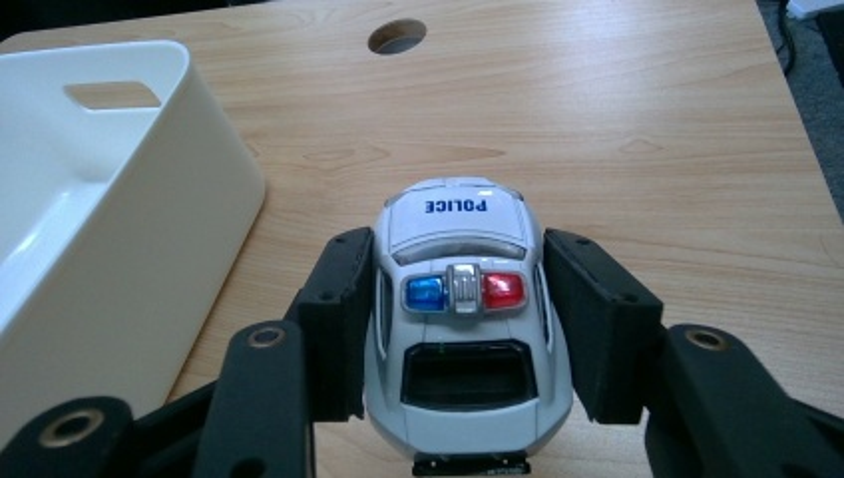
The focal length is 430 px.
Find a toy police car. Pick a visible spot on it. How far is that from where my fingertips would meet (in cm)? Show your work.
Where the fingertips would meet: pixel (455, 271), depth ≈ 11.2 cm
Toy police car: pixel (466, 373), depth ≈ 8.0 cm
Ahead = object depth - fingertip depth = 8.0 - 11.2 = -3.2 cm
Right of the fingertips ≈ 0.0 cm
Down from the fingertips ≈ 1.7 cm
Distance = sqrt(ahead^2 + right^2 + down^2) = sqrt((-3.2)^2 + 0.0^2 + 1.7^2) = 3.6 cm
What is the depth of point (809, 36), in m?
1.142
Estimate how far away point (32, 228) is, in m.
0.304
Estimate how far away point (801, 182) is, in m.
0.206
